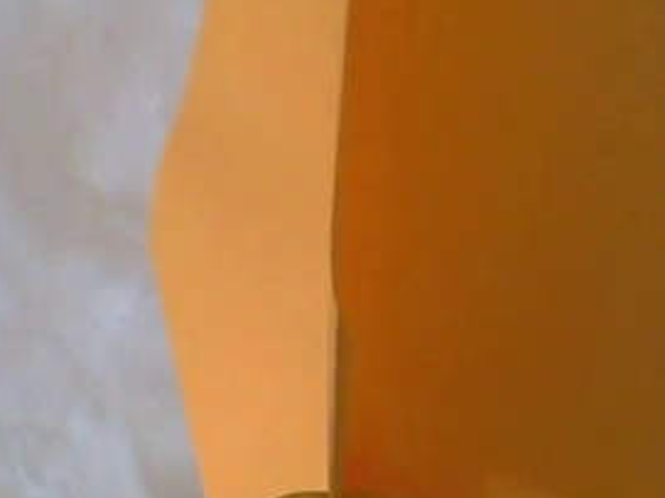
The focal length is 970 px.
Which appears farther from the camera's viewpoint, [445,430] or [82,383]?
[82,383]

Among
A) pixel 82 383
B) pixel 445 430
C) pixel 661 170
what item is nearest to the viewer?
pixel 661 170

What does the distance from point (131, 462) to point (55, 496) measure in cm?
2.6

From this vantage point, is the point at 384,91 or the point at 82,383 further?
the point at 82,383

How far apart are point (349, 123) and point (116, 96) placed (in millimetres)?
55

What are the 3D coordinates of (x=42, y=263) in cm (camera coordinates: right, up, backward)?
(-5.6, -0.3, -18.7)

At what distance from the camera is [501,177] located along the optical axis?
11.9 centimetres

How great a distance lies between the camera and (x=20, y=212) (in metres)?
0.191

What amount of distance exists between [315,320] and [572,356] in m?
0.041

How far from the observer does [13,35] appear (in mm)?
188

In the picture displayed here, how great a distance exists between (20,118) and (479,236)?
10.7 cm

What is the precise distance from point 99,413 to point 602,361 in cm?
10.0

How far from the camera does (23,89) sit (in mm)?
187

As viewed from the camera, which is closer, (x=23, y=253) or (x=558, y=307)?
(x=558, y=307)

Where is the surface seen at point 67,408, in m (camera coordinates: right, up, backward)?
(-0.050, -0.030, -0.185)

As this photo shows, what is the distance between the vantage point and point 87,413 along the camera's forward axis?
0.594ft

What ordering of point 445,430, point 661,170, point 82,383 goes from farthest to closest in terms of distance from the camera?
point 82,383 > point 445,430 > point 661,170

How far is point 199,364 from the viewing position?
0.520 ft

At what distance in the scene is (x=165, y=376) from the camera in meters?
0.166

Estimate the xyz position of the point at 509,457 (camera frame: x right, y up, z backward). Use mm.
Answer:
(22, -26, -121)

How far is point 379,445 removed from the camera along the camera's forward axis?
132mm

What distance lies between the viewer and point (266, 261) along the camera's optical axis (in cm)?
14.7

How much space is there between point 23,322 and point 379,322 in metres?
0.091
